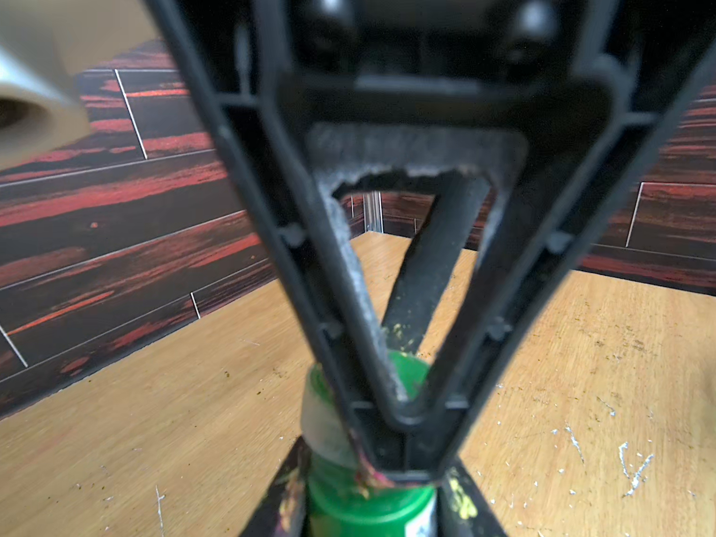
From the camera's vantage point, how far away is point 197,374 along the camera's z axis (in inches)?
17.83

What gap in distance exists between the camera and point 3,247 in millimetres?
395

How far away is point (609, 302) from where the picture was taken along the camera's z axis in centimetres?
48.7

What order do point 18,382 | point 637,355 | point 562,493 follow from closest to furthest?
1. point 562,493
2. point 637,355
3. point 18,382

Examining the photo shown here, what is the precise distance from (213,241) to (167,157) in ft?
0.491

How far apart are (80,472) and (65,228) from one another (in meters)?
0.285

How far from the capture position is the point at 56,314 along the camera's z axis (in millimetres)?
449

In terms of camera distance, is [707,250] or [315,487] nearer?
[315,487]

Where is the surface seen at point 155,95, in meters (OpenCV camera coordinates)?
(-0.296, -0.238, 0.473)

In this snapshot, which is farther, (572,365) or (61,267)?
(61,267)

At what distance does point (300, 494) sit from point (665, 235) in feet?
2.274

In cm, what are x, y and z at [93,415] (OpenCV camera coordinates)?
(-33.4, 17.3, 40.8)

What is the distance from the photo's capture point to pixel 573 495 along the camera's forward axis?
264 mm

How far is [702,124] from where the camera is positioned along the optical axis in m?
0.444

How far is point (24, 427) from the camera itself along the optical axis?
0.402 meters

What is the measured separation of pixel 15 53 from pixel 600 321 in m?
0.582

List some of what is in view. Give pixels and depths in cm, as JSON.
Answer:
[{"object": "paint jar", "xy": [362, 517], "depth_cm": 6.4}]

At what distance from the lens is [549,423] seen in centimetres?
32.4
